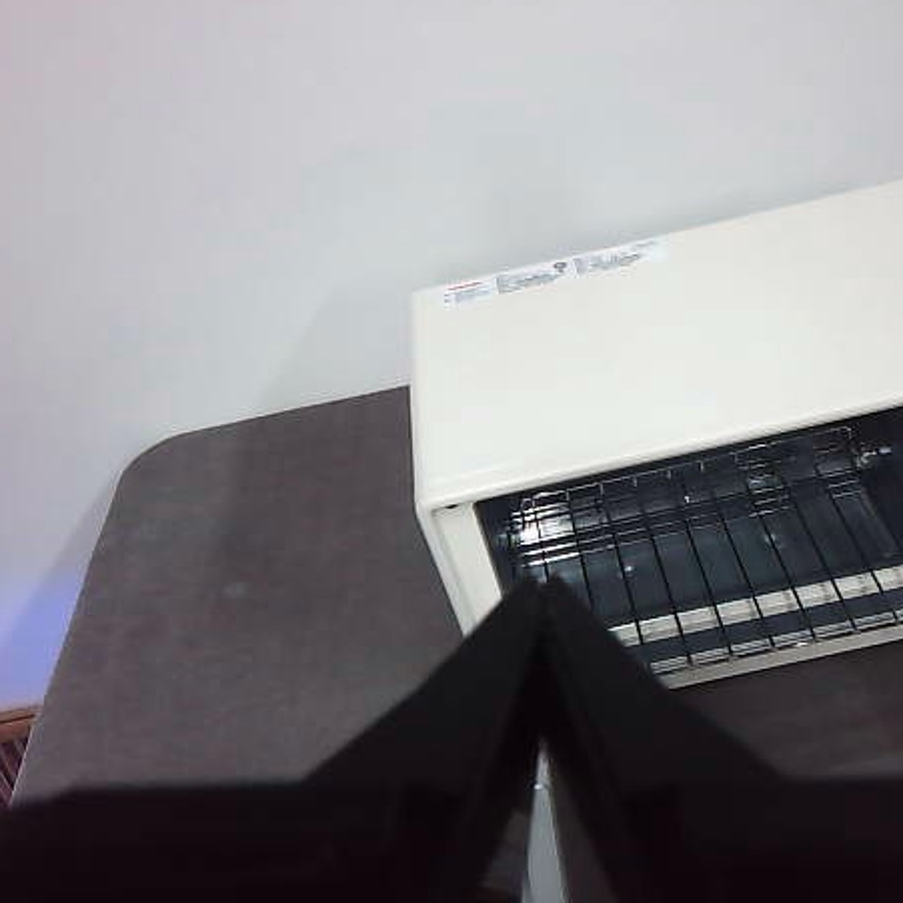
How far to the side of the end effector does the oven located at 725,333 lie? 4.1 inches right
Distance from the jaw tips to the oven located at 725,333 along the approach axis? 15.6 inches
